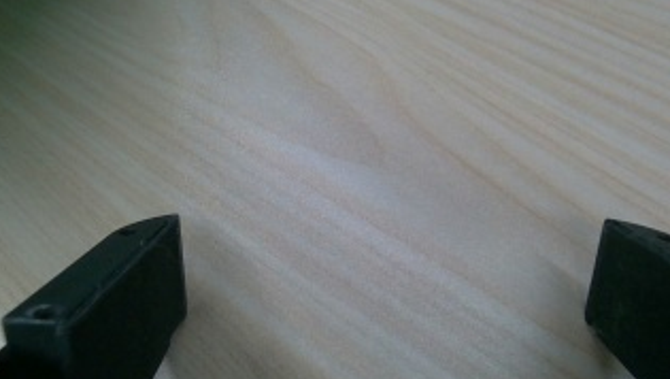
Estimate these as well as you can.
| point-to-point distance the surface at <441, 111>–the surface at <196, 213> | 6.9 cm. |
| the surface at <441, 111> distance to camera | 12.6 cm. |
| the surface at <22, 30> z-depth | 14.4 cm. |
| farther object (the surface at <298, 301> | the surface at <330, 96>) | The surface at <330, 96>. |
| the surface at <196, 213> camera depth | 11.2 cm. |
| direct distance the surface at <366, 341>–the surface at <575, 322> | 4.5 cm. |
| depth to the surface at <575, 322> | 9.8 cm. |
